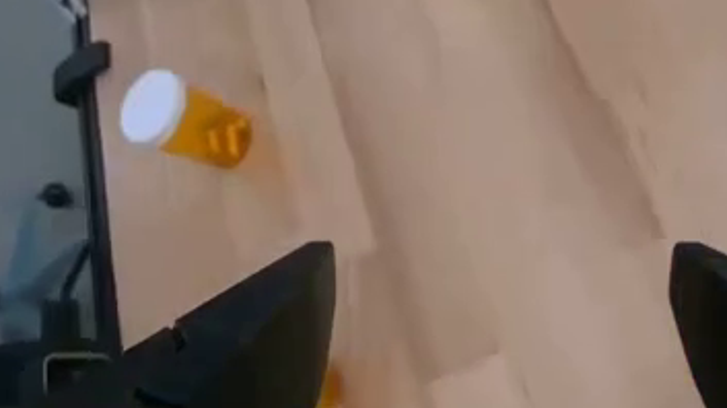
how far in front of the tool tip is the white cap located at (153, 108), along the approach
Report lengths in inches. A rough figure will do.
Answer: 10 inches
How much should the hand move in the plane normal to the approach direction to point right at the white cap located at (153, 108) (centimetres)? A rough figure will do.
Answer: left: 18 centimetres; down: 5 centimetres
